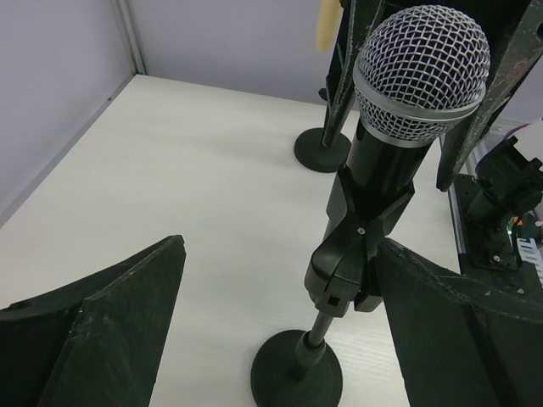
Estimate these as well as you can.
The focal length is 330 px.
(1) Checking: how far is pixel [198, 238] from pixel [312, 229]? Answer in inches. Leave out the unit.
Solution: 7.1
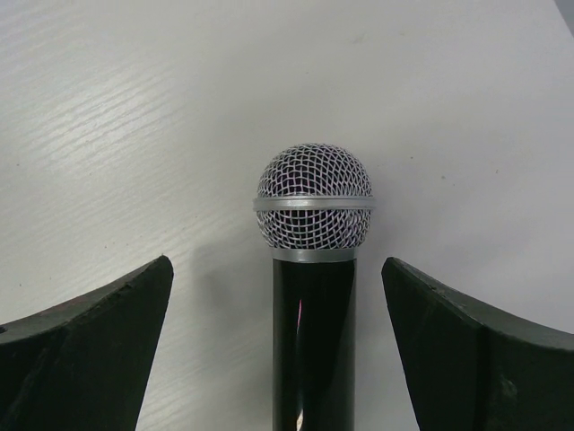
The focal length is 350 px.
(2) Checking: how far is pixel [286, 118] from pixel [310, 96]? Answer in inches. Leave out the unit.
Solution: 0.6
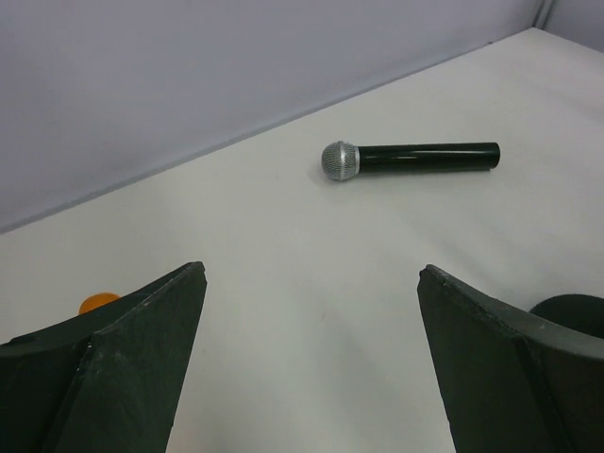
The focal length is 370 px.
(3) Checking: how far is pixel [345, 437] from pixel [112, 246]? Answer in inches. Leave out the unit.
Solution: 13.4
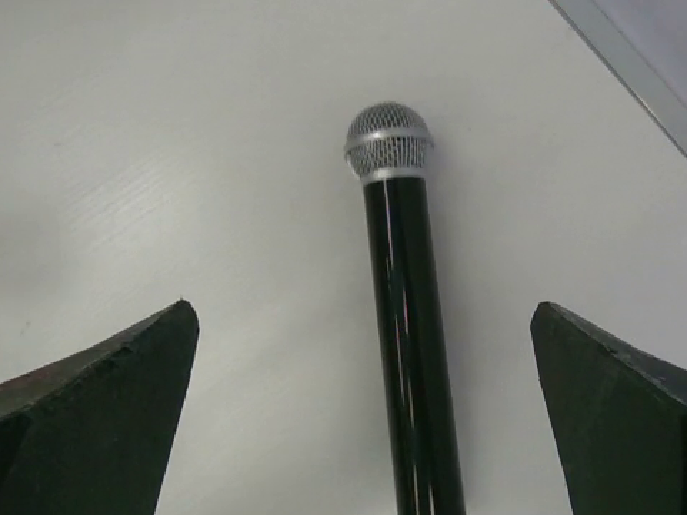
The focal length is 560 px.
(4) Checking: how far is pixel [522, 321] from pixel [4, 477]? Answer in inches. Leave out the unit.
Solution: 11.3
